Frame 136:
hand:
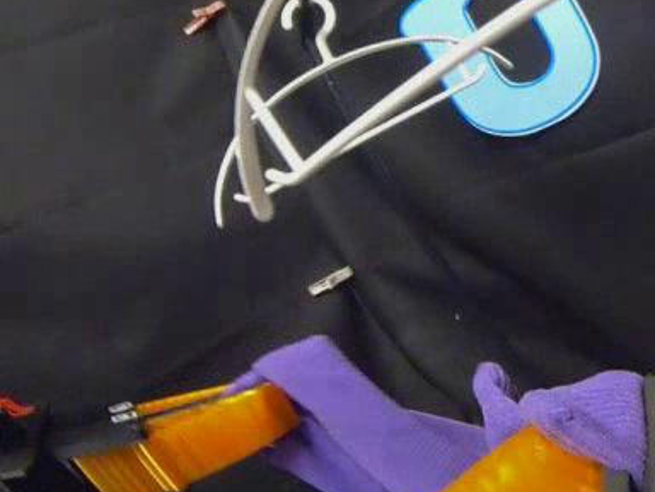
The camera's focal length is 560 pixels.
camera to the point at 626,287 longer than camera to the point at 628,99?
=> Yes
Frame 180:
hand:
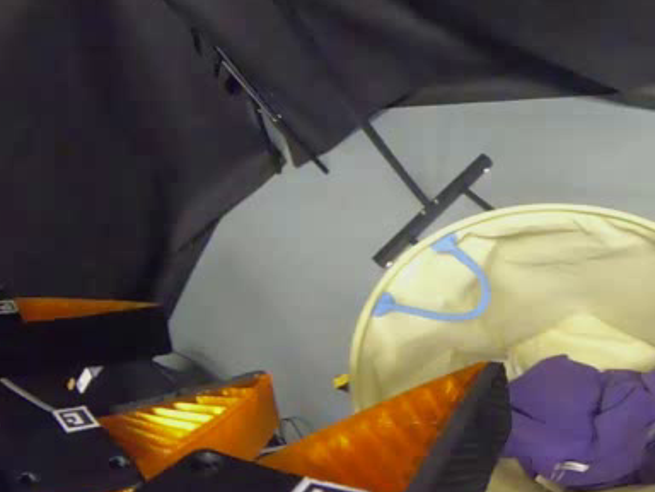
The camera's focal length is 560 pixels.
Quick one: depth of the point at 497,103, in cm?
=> Its depth is about 114.3 cm.
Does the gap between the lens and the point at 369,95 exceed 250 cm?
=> No
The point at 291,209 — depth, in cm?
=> 136.2 cm, roughly.
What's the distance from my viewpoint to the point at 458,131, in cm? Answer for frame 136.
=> Depth: 85.5 cm.
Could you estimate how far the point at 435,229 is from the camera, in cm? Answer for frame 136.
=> 102.0 cm.
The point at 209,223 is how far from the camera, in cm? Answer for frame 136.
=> Maybe 132.4 cm.
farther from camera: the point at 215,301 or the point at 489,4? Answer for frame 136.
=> the point at 215,301
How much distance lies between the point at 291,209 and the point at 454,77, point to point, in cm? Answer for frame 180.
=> They're about 53.9 cm apart.
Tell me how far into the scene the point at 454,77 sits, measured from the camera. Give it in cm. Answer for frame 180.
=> Looks like 108.9 cm.
